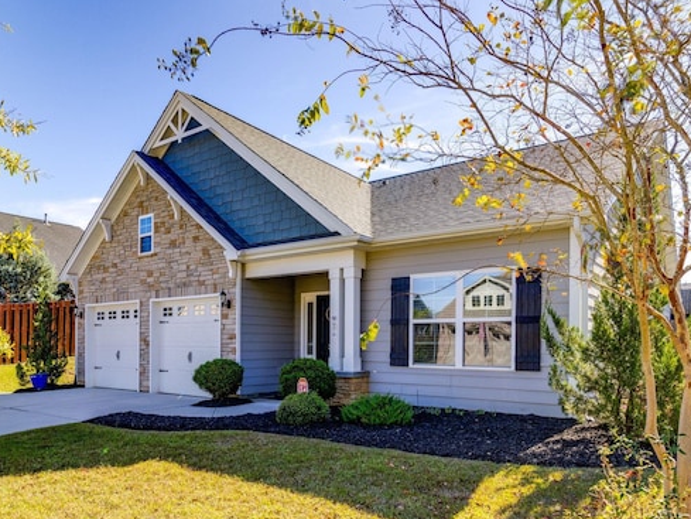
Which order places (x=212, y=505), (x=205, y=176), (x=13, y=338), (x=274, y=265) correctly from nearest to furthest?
1. (x=212, y=505)
2. (x=274, y=265)
3. (x=205, y=176)
4. (x=13, y=338)

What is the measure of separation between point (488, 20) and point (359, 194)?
1003 cm

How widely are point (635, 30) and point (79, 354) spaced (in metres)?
14.9

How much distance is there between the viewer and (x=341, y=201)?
11751mm

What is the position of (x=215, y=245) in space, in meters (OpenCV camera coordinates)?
(-2.79, -0.31, 11.60)

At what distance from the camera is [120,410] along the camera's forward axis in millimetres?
9822

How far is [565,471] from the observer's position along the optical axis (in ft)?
17.5

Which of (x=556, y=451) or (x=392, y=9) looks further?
(x=556, y=451)

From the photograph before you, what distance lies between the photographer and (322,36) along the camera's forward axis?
127 inches

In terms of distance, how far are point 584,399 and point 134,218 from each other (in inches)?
431

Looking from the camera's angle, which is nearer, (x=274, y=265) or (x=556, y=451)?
(x=556, y=451)

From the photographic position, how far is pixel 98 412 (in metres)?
9.69

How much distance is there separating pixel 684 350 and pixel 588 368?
3982mm

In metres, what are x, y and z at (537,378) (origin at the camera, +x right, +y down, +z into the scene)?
(3.05, 1.88, 8.31)

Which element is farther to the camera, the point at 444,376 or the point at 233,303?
the point at 233,303

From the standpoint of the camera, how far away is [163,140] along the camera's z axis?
543 inches

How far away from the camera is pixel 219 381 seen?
10244 millimetres

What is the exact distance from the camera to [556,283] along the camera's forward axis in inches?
326

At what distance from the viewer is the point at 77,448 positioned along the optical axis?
22.7ft

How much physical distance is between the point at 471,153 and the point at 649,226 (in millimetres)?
1360

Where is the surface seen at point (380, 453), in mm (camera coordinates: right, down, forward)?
(421, 2285, 6279)

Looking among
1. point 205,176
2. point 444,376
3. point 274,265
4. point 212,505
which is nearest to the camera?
point 212,505

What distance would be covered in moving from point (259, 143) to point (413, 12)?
9.84 meters
